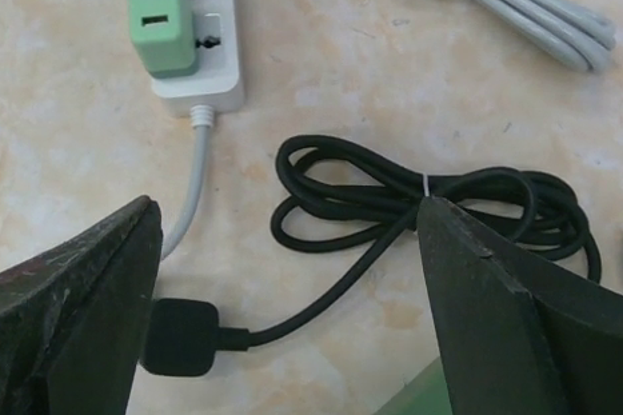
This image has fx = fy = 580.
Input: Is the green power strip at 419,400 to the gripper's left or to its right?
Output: Right.
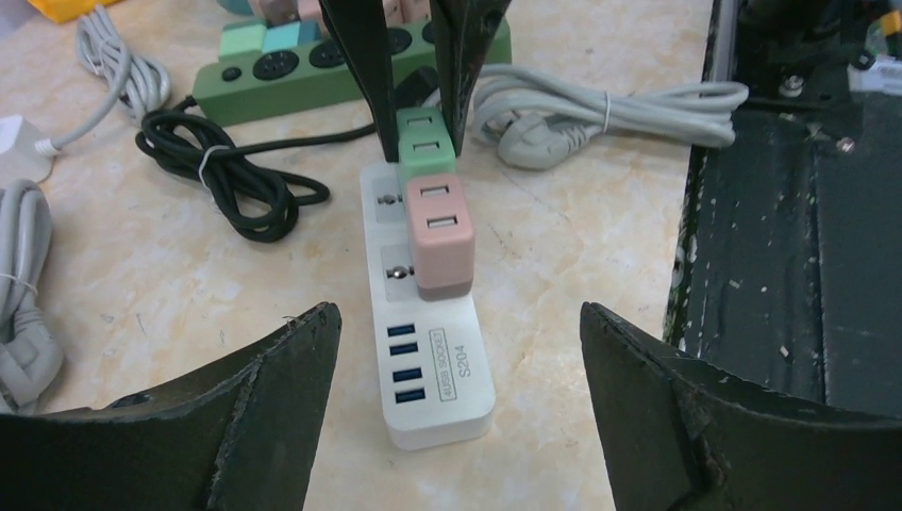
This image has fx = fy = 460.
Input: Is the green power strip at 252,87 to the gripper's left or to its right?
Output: Left.
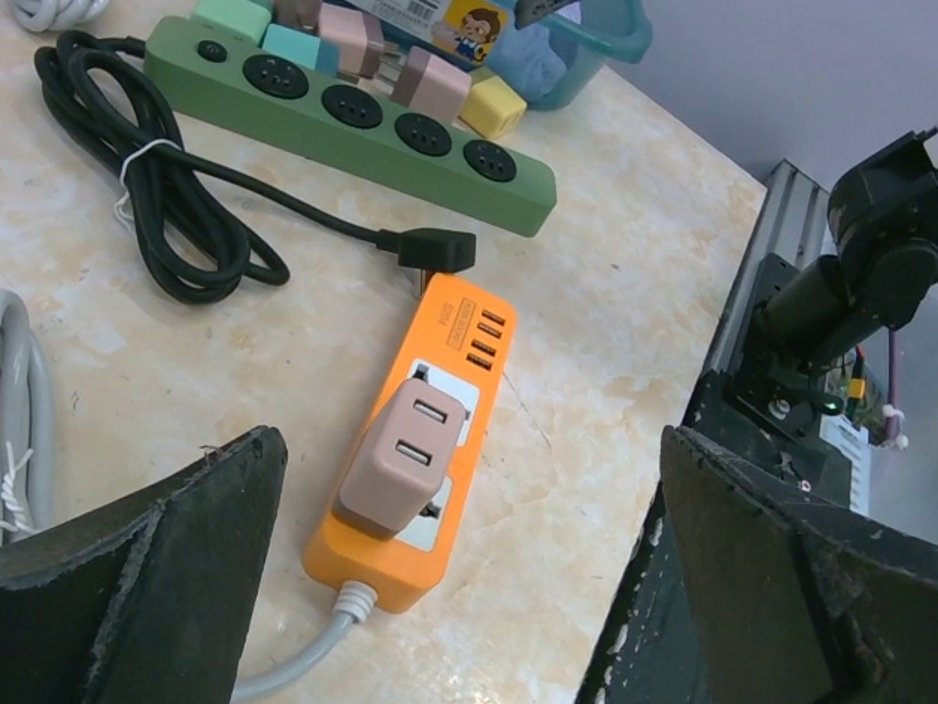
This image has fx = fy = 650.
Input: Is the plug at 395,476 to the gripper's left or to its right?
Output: Left.
